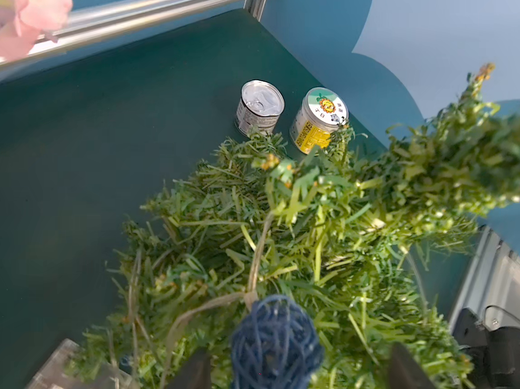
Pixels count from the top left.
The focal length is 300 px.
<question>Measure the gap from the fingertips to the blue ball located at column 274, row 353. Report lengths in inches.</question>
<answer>0.4 inches.</answer>
